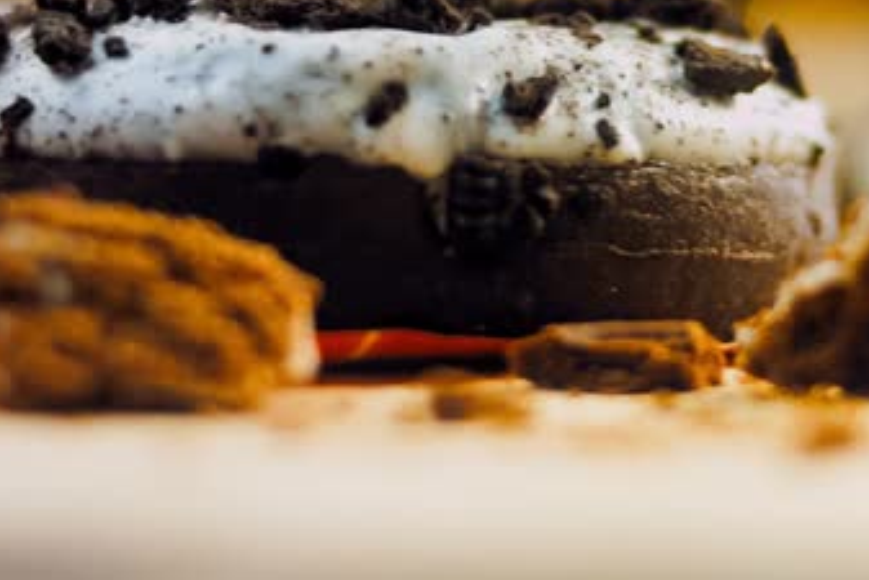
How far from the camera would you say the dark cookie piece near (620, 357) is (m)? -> 0.240 m
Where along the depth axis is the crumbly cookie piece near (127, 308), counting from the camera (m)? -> 0.222 m
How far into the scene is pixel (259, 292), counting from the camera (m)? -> 0.228 m
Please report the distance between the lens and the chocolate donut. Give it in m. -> 0.239 m
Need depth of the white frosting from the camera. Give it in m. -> 0.239 m
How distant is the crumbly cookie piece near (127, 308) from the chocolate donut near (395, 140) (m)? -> 0.030 m
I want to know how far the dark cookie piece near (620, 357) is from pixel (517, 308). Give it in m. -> 0.012 m
